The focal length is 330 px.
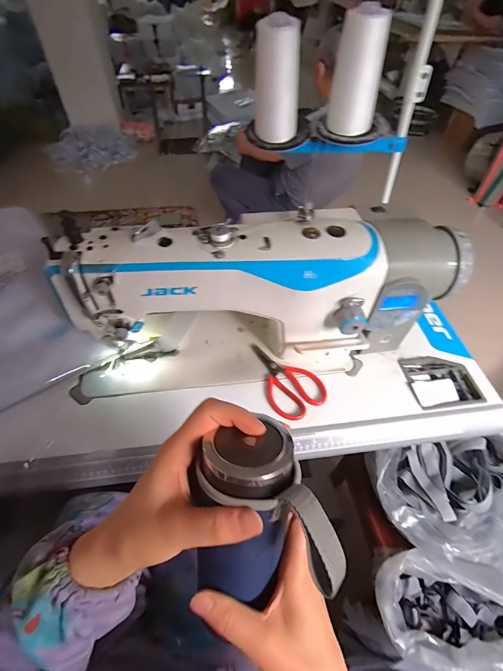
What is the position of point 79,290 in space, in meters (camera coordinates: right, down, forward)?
(-0.215, -0.055, 0.409)

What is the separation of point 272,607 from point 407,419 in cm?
37.4

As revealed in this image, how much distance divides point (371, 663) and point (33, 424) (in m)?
0.75

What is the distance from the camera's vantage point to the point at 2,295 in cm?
62.4

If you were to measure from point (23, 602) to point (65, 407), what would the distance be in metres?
0.32

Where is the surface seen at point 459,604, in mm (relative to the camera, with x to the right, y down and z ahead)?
(389, 503, 613)

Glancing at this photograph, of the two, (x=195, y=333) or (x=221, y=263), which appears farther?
(x=195, y=333)

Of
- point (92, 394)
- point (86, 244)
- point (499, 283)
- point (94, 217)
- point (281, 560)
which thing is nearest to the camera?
point (281, 560)

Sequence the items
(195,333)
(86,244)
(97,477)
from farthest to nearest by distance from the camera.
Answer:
(195,333) > (97,477) > (86,244)

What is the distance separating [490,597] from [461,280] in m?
0.56

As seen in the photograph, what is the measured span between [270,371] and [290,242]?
0.757 feet

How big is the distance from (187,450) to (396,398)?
42.7 cm

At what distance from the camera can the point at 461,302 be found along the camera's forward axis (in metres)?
2.08

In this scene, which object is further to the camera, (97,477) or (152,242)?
(97,477)

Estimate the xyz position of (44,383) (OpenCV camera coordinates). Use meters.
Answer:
(-0.329, 0.076, 0.522)

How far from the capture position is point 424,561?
61.8cm

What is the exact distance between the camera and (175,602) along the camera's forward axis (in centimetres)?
48.5

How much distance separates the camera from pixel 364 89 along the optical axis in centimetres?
54.6

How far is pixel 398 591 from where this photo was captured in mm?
586

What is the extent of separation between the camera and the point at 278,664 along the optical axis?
0.23 metres

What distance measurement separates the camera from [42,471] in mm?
468

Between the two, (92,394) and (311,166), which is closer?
(92,394)

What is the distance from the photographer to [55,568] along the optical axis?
0.24m
